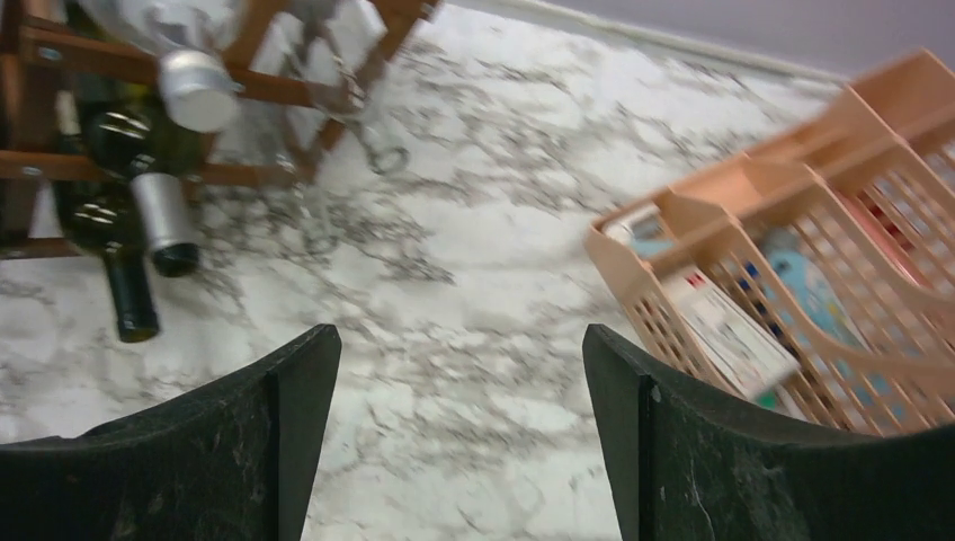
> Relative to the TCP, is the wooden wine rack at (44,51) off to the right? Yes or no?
No.
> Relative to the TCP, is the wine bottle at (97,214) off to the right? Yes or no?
No.
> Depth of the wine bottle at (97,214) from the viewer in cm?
39.0 centimetres.
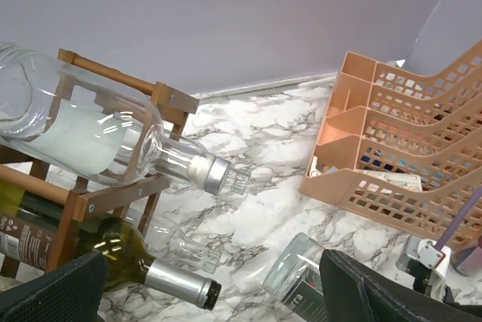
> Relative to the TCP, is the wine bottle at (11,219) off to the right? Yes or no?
No.
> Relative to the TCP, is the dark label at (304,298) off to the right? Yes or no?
Yes.
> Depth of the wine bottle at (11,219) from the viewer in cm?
33.2 centimetres.
